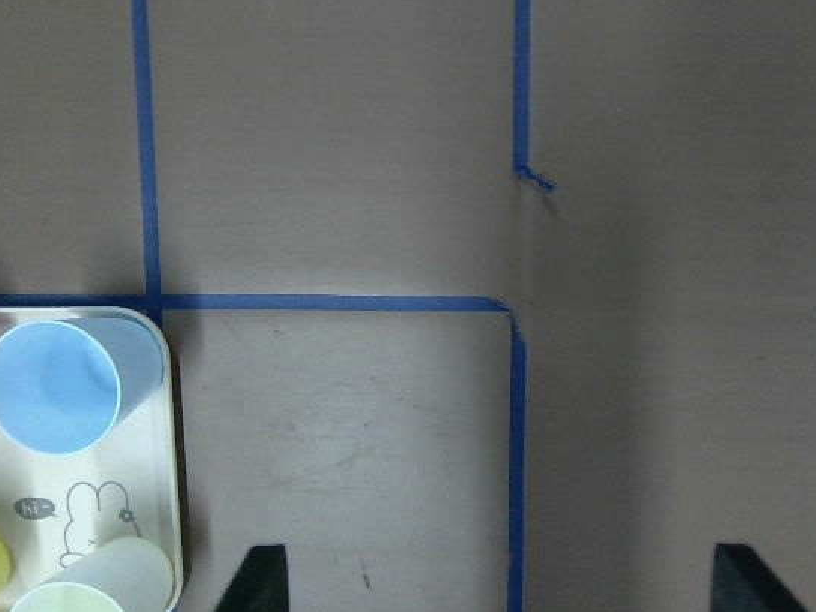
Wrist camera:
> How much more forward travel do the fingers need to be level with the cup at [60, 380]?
10.8 inches.
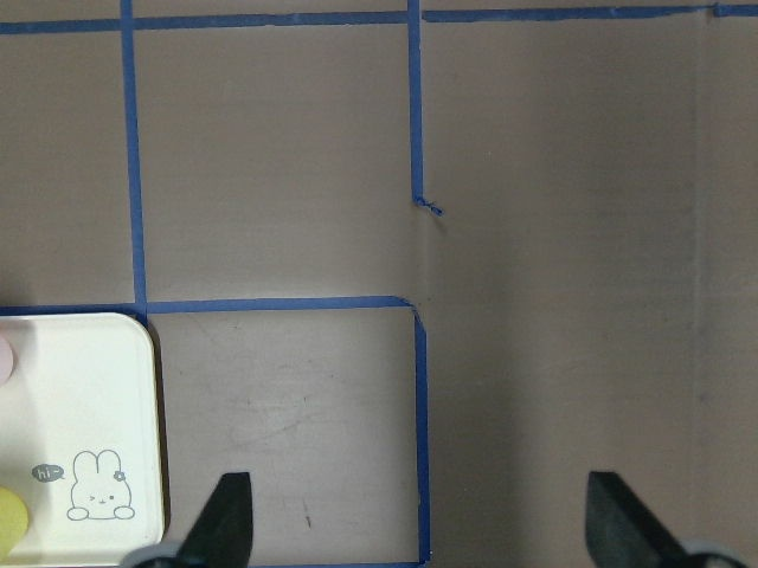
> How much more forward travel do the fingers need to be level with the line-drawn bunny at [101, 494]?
11.9 inches.
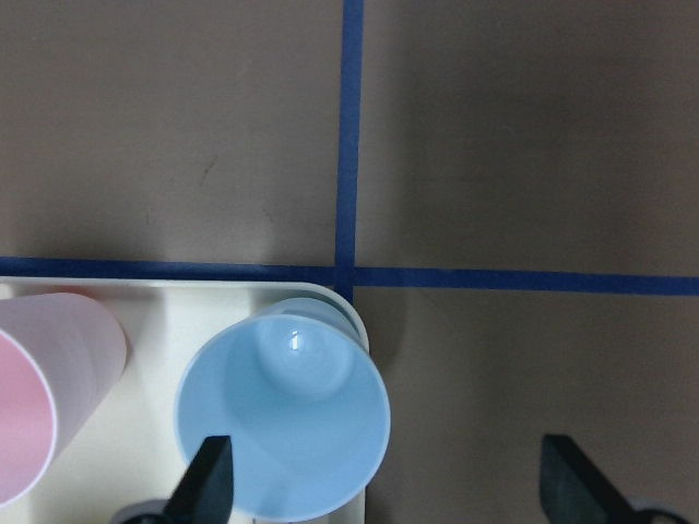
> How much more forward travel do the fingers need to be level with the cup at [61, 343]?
1.6 inches.
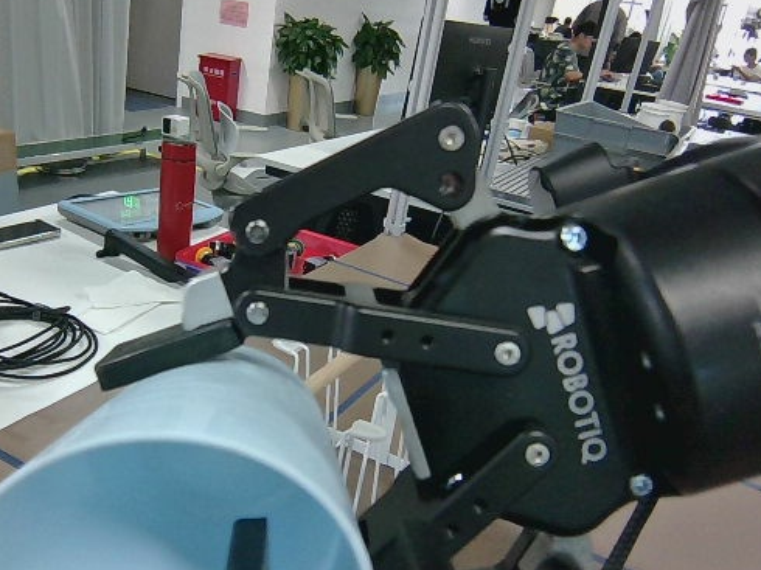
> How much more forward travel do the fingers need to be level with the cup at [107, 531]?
1.5 inches.
